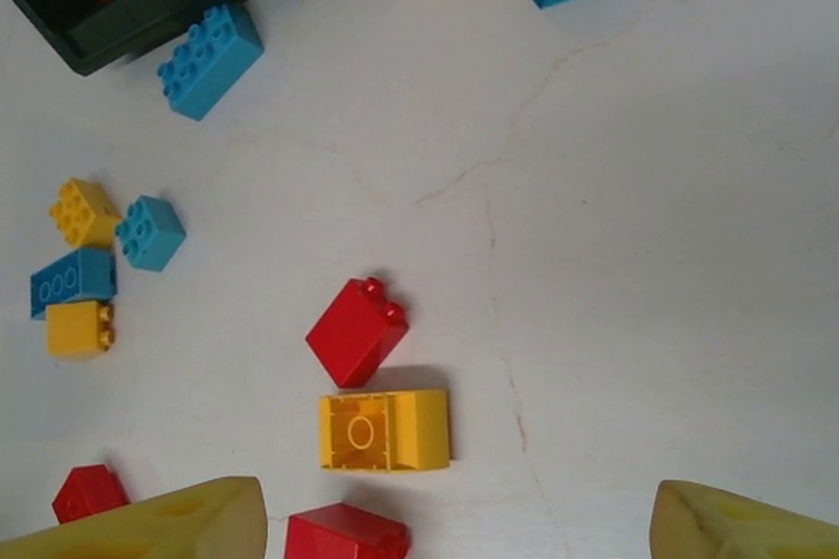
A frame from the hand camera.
Sorting by position in the frame with the lowest in the image listed first, which of the red lego at column 345, row 553 or the yellow brick at column 87, row 217 comes first? Answer: The red lego
Consider two claims. First: the yellow lego at column 383, row 431 is farther from the lens than the yellow brick at column 87, row 217. Second: the yellow brick at column 87, row 217 is farther from the lens than the yellow lego at column 383, row 431. Which one is wrong, the first claim or the second claim? Answer: The first claim
If the red lego at column 345, row 553 were nudged slightly to the left from the camera's view, would the red lego at column 345, row 553 and the yellow brick at column 87, row 217 end up further apart or closer together? Answer: Closer together
To make the red lego at column 345, row 553 as far from the camera as the yellow brick at column 87, row 217, which way would the red lego at column 345, row 553 need to move, away from the camera or toward the camera? Answer: Away from the camera
If the camera were pointing due north, would the yellow lego at column 383, row 431 be east or west of the yellow brick at column 87, row 217? Answer: East
Measuring the red lego at column 345, row 553's sideways offset from the gripper along the camera's right-to-left axis, is it negative or positive? Answer: Positive
